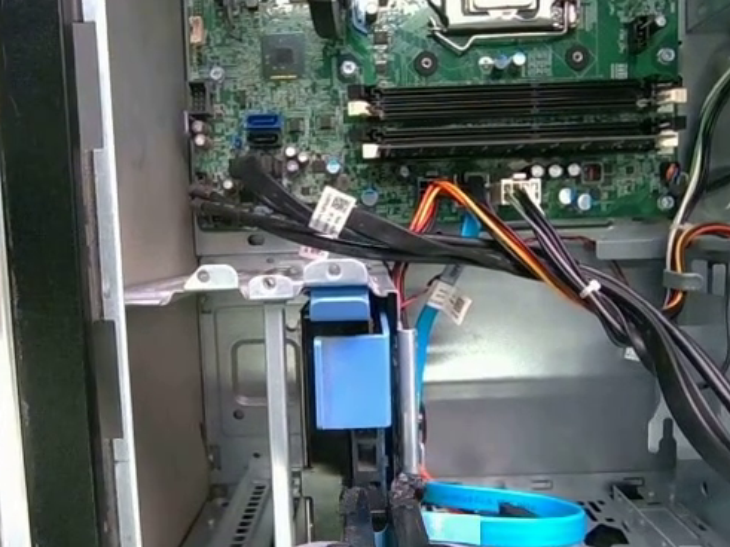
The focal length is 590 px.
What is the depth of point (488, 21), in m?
0.287
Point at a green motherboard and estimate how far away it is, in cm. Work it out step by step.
Location: (259, 57)
Endpoints: (189, 71), (677, 71)
Size in the image = 677 − 189 = 488 px
Physical size ≈ 24.4 cm
Depth = focal length × physical size / size in the image = 590 × 24.4 / 488 = 29.5 cm
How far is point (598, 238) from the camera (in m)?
0.305
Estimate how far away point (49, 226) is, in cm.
14.5
